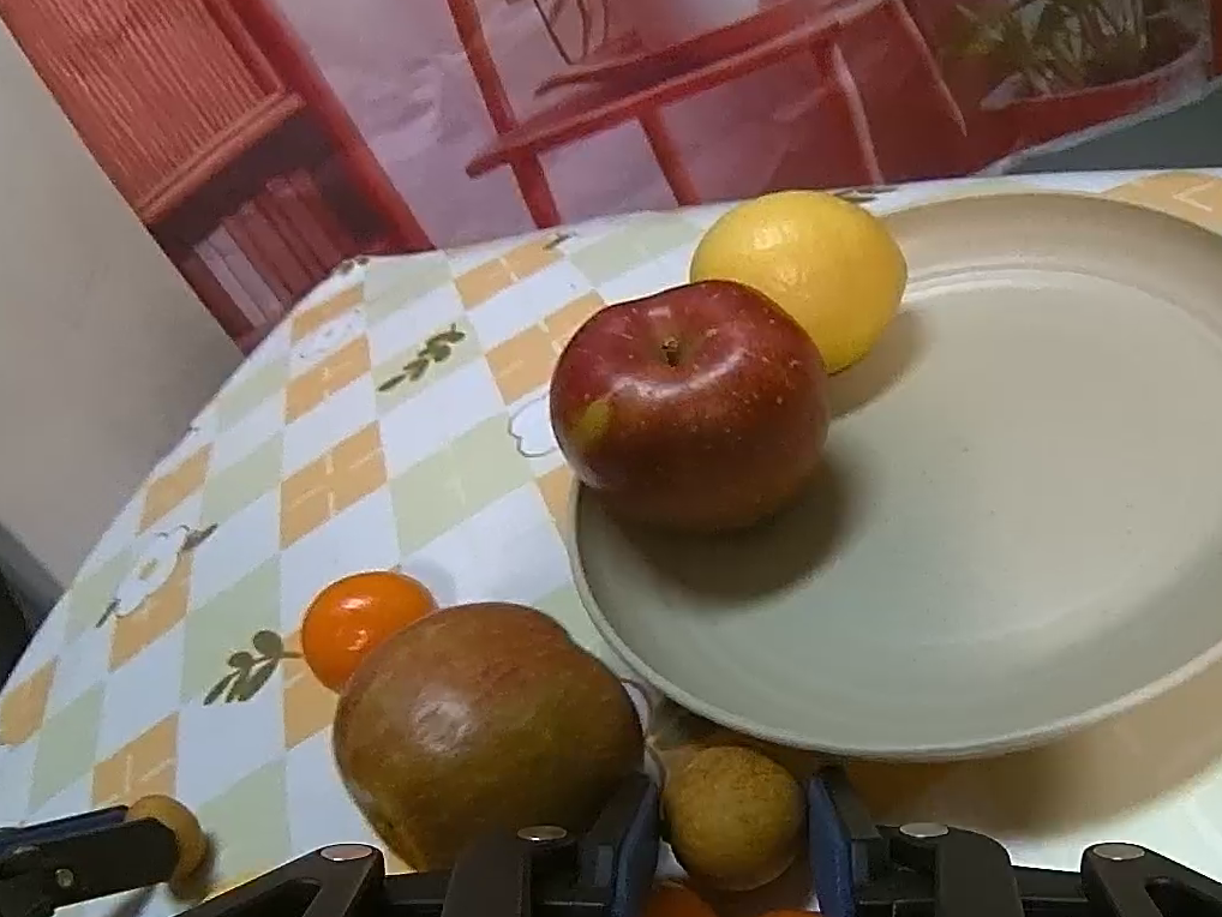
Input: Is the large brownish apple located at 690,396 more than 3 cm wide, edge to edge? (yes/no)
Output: yes
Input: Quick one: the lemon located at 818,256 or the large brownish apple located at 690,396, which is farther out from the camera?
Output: the lemon
